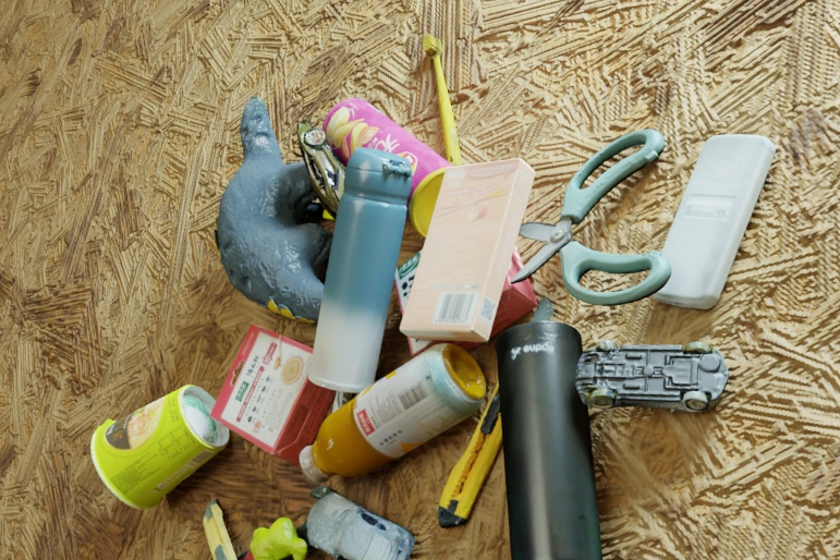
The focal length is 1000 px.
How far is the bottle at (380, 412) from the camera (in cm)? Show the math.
Opposite edges: (304, 473), (478, 364)
Real span across the view ≈ 18.3 cm
Apparent span = √((478 − 304)² + (473 − 364)²) = 205 px
Distance = focal length × real span / apparent span = 1000 × 18.3 / 205 = 89.3 cm
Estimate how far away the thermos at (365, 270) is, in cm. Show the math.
Opposite edges: (384, 151), (338, 391)
Real span across the view ≈ 22.6 cm
Apparent span = √((384 − 338)² + (391 − 151)²) = 244 px
Distance = focal length × real span / apparent span = 1000 × 22.6 / 244 = 92.6 cm
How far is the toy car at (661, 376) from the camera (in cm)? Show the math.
Opposite edges: (576, 374), (728, 376)
Real span across the view ≈ 11.0 cm
Apparent span = √((728 − 576)² + (376 − 374)²) = 152 px
Distance = focal length × real span / apparent span = 1000 × 11.0 / 152 = 72.4 cm
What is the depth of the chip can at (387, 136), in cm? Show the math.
Opposite edges: (328, 112), (433, 211)
Real span across the view ≈ 14.5 cm
Apparent span = √((433 − 328)² + (211 − 112)²) = 144 px
Distance = focal length × real span / apparent span = 1000 × 14.5 / 144 = 100.7 cm
